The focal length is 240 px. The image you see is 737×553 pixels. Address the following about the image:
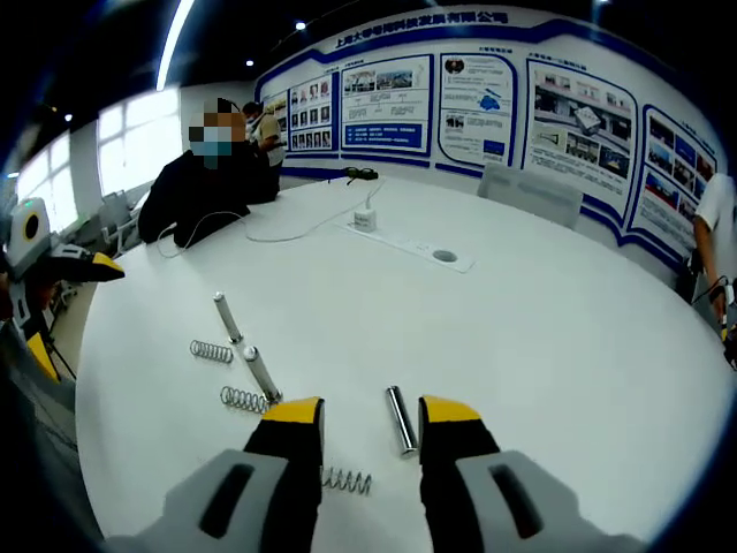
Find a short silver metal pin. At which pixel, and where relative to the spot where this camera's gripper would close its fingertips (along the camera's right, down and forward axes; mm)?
[399, 418], offset (15, 37, 33)

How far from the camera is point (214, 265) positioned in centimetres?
35.4

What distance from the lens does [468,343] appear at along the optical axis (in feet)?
0.753

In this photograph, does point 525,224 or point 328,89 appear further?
point 328,89

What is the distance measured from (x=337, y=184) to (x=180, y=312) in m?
0.757

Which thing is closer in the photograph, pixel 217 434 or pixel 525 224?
pixel 217 434

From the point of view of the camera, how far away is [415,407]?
173mm

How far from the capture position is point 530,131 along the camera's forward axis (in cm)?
128.4

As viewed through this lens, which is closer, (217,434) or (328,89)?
(217,434)

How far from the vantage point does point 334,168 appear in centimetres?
283.5

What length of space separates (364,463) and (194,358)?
195 mm

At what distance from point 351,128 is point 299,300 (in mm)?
2770

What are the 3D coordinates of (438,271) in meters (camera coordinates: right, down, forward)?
(0.096, -0.020, 0.347)

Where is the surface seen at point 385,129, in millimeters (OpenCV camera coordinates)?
(126, -1594, 2119)

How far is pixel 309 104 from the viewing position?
2536 millimetres

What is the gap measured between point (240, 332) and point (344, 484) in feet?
0.617

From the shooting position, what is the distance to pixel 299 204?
2.094 ft

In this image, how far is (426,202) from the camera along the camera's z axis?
2.251 feet
